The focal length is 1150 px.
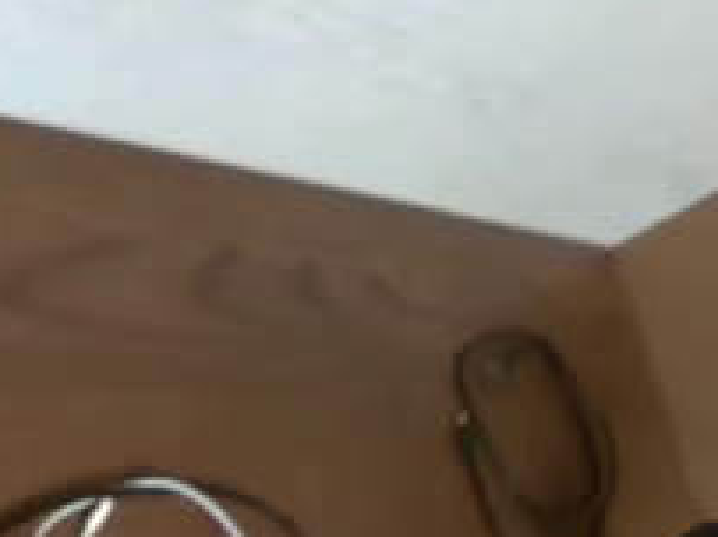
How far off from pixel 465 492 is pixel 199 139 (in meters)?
0.304

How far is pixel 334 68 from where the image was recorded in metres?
0.705

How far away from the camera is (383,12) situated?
26.12 inches

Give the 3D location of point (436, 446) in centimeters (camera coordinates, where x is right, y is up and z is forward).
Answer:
(5.6, -12.7, 80.6)

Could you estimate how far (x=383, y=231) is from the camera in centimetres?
87.6

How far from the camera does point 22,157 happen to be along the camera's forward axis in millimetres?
653

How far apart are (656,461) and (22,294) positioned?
635mm

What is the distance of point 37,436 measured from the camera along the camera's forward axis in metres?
0.575

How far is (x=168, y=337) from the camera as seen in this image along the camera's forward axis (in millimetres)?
668

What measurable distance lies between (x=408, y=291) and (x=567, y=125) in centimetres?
17.0

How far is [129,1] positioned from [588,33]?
0.993ft

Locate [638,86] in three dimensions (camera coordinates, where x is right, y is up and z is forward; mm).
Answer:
(202, 129, 836)

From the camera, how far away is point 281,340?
0.738m

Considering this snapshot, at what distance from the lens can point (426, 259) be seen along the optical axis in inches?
35.41

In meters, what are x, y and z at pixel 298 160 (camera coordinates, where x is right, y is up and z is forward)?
(-0.040, 0.071, 0.799)

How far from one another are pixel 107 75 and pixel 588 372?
0.535 m

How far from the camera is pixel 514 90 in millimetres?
791

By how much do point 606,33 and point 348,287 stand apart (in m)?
0.242
